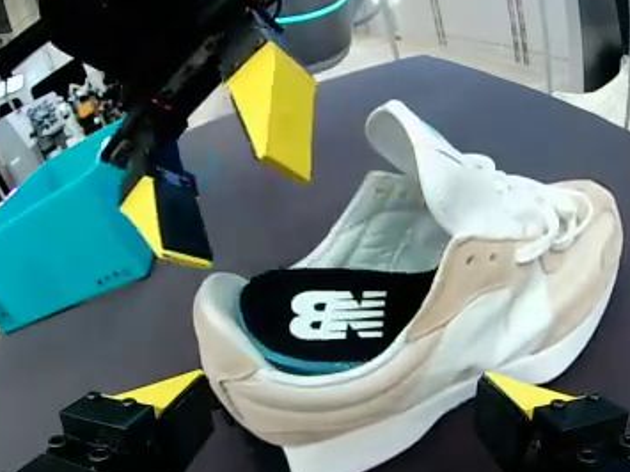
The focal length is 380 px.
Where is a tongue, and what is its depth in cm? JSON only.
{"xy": [462, 199], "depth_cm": 13.8}
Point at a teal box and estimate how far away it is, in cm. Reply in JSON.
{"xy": [59, 245], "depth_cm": 33.7}
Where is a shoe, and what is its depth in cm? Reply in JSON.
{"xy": [458, 270], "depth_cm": 13.5}
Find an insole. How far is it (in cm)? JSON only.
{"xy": [316, 320], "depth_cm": 15.9}
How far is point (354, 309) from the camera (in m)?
0.164
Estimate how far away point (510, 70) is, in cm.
331.6
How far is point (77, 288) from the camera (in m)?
0.371
